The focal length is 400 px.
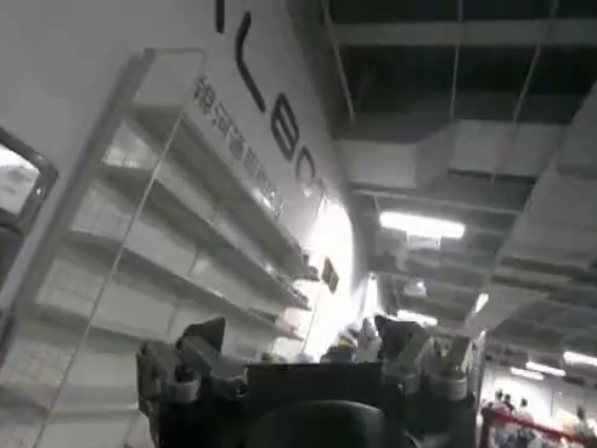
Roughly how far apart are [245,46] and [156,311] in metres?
1.972

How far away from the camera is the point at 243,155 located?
10.501ft

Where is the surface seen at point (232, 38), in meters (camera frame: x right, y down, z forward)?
(-0.460, -1.287, 2.801)

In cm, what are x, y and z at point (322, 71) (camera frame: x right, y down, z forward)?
(27.0, -172.6, 460.3)

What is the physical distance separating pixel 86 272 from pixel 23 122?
2.286 feet

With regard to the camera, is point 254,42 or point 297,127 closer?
point 254,42

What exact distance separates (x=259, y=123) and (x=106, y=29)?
5.404 ft

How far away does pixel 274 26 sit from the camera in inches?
131.33

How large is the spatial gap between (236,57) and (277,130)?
0.932 metres

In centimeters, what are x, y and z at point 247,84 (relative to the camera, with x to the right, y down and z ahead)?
(-39.3, -105.9, 307.7)

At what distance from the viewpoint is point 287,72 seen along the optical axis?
373.2 centimetres

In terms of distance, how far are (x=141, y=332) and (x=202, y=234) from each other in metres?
0.674

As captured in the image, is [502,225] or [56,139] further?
[502,225]

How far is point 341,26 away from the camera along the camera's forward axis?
428.4 cm

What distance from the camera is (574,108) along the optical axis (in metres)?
4.389

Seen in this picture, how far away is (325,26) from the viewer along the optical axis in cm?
435.3

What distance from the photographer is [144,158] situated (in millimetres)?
2068

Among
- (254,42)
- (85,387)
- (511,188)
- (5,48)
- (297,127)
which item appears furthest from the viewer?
(511,188)

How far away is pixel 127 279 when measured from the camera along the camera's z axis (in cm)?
214.6

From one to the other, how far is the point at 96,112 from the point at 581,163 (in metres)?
4.968

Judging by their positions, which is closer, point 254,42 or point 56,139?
point 56,139

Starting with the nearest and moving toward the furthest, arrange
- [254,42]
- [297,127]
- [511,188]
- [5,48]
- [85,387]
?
[5,48] < [85,387] < [254,42] < [297,127] < [511,188]

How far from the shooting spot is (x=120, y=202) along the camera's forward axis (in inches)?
77.74
